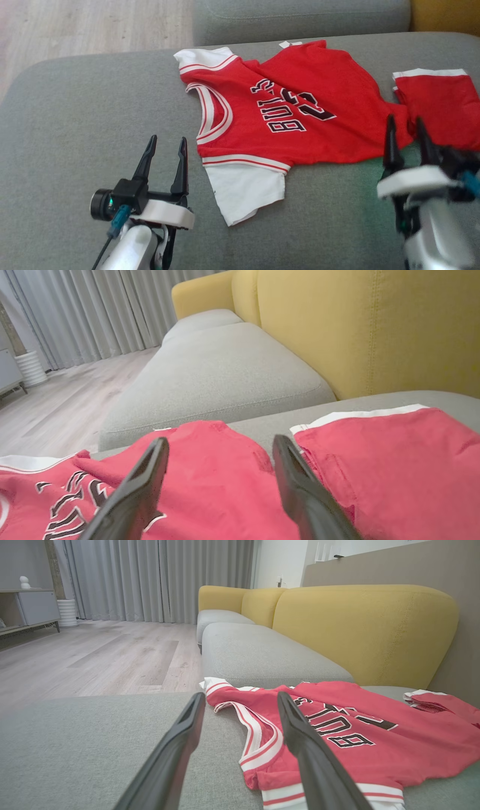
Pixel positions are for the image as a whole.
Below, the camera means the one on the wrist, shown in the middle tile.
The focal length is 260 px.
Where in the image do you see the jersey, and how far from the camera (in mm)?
(206, 508), 225 mm

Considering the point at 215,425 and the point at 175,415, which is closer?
the point at 215,425

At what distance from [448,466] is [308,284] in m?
0.62

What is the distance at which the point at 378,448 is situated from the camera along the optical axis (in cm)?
22.8

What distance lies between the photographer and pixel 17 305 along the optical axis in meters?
3.06

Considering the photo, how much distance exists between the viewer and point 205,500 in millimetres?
233

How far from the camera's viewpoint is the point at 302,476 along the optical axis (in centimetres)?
8.9

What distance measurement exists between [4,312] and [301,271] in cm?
327.9

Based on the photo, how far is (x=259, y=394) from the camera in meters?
0.57

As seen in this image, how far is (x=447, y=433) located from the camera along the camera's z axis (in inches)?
9.59

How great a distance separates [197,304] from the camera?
2.63 meters

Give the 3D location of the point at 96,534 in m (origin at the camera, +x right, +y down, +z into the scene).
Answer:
(-0.036, 0.033, 0.060)

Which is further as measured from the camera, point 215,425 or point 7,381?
point 7,381

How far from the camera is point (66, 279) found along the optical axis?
10.125 feet

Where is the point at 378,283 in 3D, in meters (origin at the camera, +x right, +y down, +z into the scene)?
(0.234, -0.204, 0.470)

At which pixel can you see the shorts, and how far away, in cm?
(416, 481), 19.3 cm

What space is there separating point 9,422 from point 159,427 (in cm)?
198.9

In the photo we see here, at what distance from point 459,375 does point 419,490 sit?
0.46 meters

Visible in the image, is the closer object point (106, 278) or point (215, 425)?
point (215, 425)
